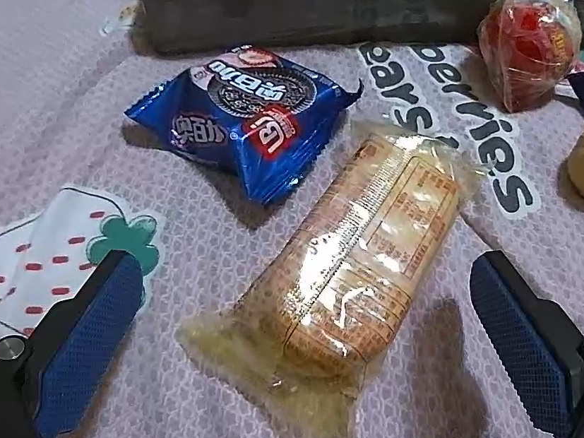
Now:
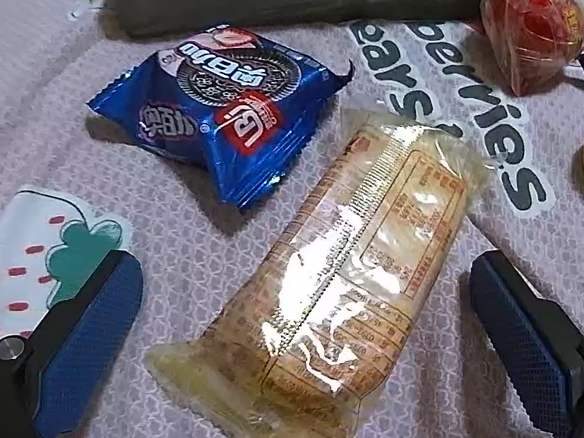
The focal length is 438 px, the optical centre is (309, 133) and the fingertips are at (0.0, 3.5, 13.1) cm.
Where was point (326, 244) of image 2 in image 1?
[339, 232]
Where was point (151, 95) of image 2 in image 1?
[183, 106]
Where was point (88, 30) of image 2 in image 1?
[120, 46]
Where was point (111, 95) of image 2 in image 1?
[147, 105]
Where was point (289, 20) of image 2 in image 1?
[304, 41]
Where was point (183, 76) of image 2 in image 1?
[213, 90]
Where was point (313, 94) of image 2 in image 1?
[327, 108]
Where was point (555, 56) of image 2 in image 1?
[544, 76]
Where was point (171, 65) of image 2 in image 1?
[202, 80]
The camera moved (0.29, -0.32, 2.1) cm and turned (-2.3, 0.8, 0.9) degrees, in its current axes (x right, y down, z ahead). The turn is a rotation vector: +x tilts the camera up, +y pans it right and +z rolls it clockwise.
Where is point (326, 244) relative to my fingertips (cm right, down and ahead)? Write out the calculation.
Same point in image 1: (339, 232)
Lens distortion: small
Without the rotation = (339, 232) rotated by (2.3, -0.8, -0.9) degrees = (334, 213)
Shift in y = 213 - 244 = -31 px
Pixels from centre = 213 - 133 = 80 px
Depth = (focal length * move down - pixels from centre * move ahead) / shift = (438 * (-0.32) - 80 * 2.1) / (-31) = (-140.16 - 168) / (-31) = -308.16 / (-31) = 9.9 cm
Right of the camera = (x - centre x) * depth / focal length = (326 - 309) * 9.9 / 438 = 0.4 cm
Down from the camera = (y - centre y) * depth / focal length = (244 - 133) * 9.9 / 438 = 2.5 cm
Offset = (right, down, depth) - fingertips = (0.4, 2.5, 9.9) - (0.0, 3.5, 13.1) = (0.4, -1.0, -3.2) cm
Is that point where the fingertips would close? maybe
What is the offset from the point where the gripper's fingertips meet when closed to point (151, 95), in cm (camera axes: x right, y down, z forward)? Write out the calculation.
Same point in image 1: (183, 106)
Lens distortion: too large to triangulate
Estimated depth ≈ 14.1 cm
Right of the camera ≈ -5.4 cm
Down from the camera ≈ -1.3 cm
Offset = (right, down, depth) - fingertips = (-5.4, -1.3, 14.1) - (0.0, 3.5, 13.1) = (-5.4, -4.8, 1.0) cm
Is that point where the fingertips would close? no
